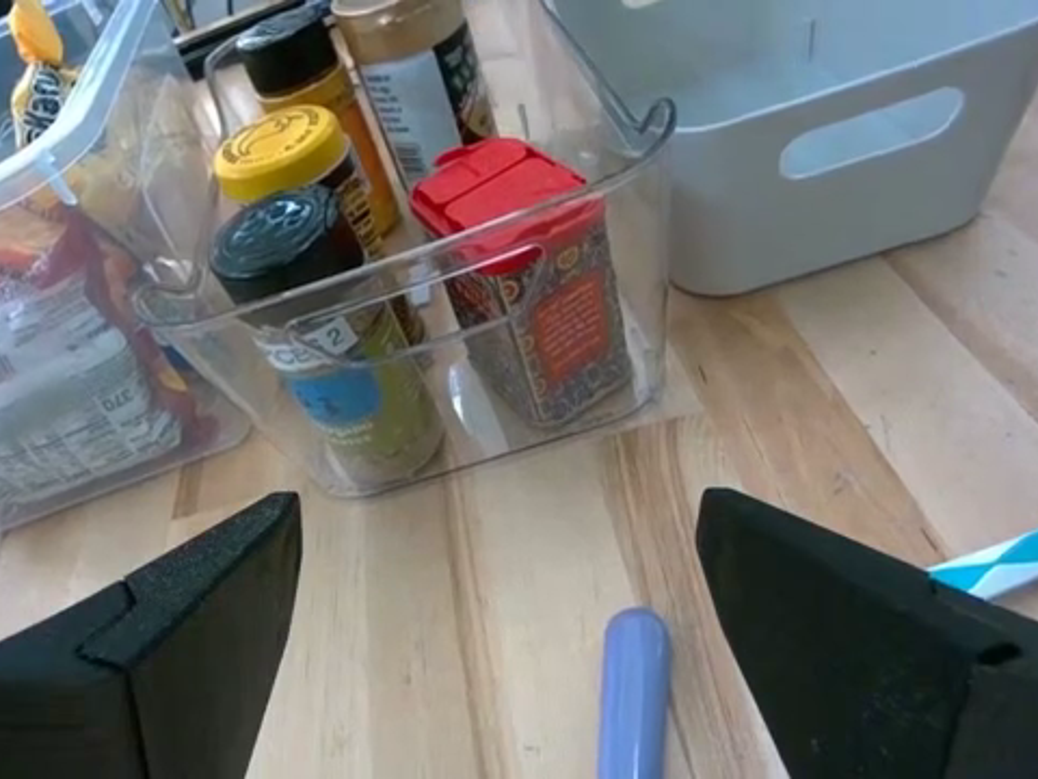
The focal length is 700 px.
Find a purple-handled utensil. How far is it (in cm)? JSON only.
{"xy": [634, 689], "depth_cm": 18.6}
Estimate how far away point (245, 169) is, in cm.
23.9
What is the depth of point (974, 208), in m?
0.25
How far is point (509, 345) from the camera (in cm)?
21.7
